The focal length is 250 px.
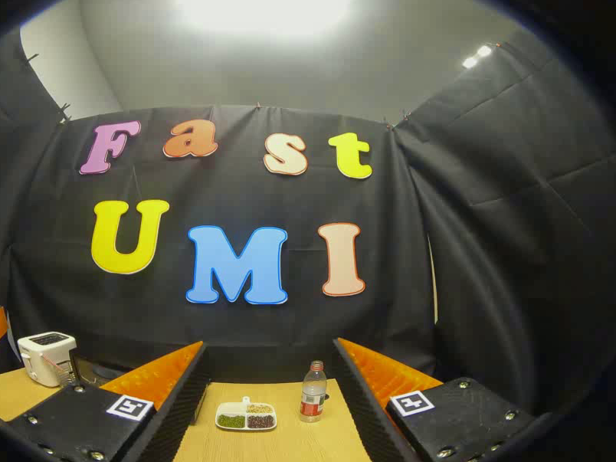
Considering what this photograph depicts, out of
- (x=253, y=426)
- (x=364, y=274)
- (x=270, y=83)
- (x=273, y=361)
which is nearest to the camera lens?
(x=253, y=426)

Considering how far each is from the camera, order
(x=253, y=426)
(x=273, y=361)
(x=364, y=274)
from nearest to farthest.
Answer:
(x=253, y=426), (x=273, y=361), (x=364, y=274)

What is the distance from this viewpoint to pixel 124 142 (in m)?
0.762

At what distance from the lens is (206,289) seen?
701mm

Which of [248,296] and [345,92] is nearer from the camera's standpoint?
[248,296]

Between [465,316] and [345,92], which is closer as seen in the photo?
[465,316]

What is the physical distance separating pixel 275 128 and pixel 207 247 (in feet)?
2.071

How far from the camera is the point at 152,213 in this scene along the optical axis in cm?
71.8

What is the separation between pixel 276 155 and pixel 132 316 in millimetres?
852

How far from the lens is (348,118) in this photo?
1097 millimetres

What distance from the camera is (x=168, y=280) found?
0.679m

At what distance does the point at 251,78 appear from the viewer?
67.97 inches

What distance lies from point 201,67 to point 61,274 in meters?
2.043

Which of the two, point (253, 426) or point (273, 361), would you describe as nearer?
point (253, 426)

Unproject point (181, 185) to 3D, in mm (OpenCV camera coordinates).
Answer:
(-442, -192, 775)

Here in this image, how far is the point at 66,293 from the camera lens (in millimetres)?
543

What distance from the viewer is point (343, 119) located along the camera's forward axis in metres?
1.087

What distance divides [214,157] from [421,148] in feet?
2.904

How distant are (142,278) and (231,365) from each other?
43.9 cm

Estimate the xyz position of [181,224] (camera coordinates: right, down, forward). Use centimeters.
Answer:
(-41.7, -2.7, 73.7)

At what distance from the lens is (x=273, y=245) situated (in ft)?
2.628

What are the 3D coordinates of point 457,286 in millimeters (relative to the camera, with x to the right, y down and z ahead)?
(568, 219, 778)

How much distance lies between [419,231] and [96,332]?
4.317ft
